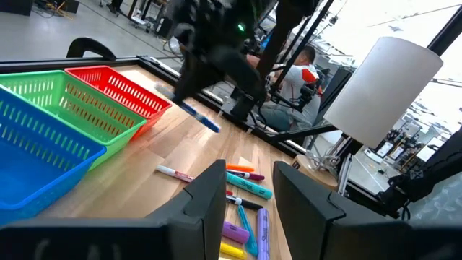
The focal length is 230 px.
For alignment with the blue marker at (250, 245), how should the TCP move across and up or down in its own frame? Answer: 15mm to the right and 206mm down
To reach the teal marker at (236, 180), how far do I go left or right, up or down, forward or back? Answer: 4mm to the left, 185mm down and 292mm forward
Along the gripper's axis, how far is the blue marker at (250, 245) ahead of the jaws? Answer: approx. 157mm
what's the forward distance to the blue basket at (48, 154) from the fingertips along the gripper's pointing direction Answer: approx. 146mm
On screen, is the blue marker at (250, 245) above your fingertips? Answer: no
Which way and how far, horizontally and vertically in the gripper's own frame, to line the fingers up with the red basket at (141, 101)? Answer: 194mm to the left and 47mm down
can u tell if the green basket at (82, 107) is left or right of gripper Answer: left
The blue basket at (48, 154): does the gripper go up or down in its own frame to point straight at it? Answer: down
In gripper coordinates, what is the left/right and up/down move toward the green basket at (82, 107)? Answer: 247mm to the left and 34mm down
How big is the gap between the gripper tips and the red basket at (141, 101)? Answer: approx. 416mm
